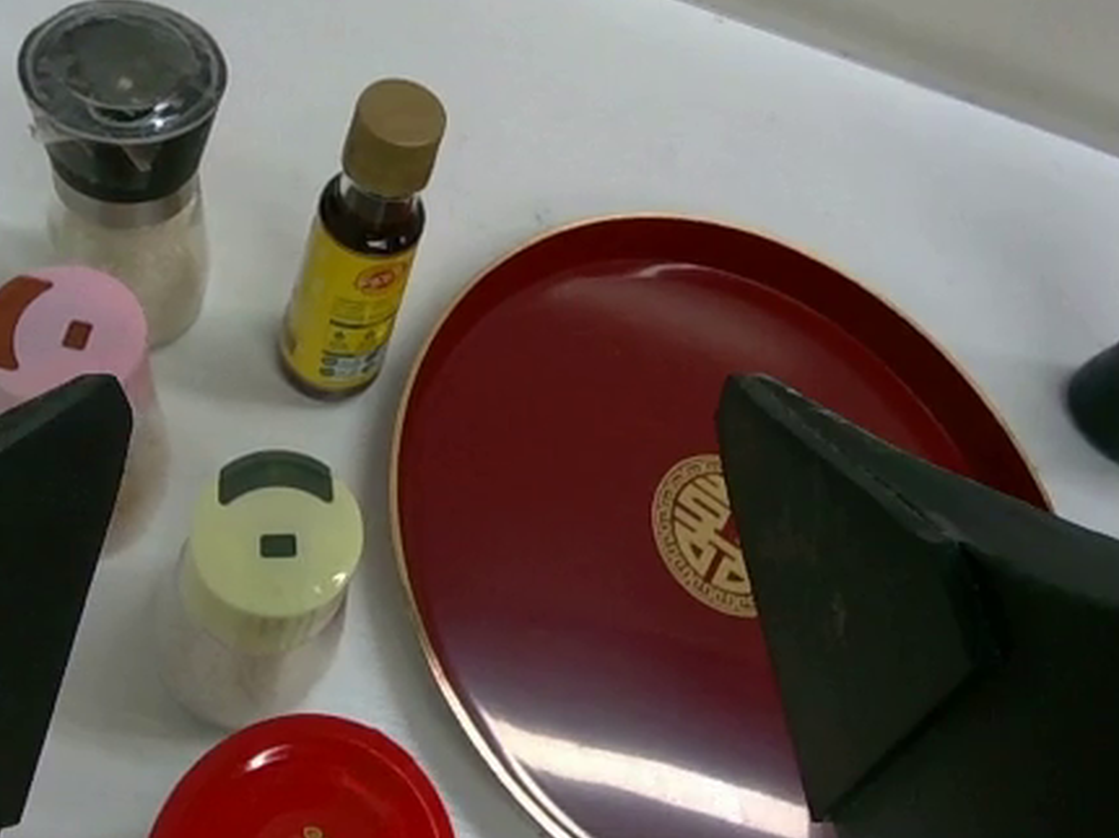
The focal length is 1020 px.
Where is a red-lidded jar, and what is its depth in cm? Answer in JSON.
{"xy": [302, 826], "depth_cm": 21.1}
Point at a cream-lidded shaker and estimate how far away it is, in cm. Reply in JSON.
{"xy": [268, 579], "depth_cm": 26.2}
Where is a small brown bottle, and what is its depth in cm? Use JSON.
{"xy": [354, 247], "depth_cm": 33.9}
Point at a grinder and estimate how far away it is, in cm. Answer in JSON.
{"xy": [125, 169], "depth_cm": 31.2}
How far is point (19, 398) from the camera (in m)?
0.27
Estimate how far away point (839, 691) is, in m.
0.10
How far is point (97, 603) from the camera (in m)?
0.35
